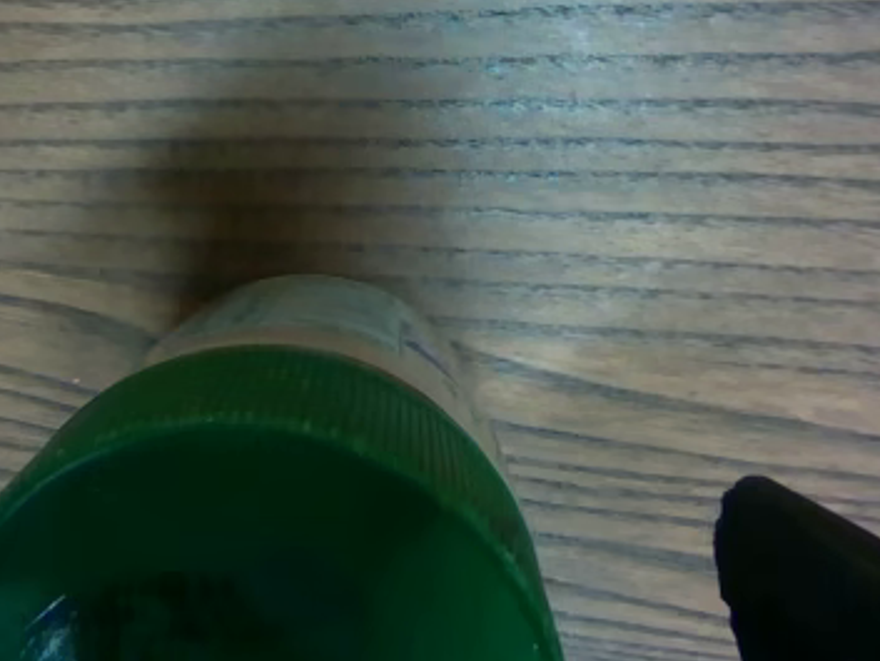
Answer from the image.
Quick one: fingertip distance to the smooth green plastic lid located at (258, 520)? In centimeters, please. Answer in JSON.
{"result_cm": 2.2}
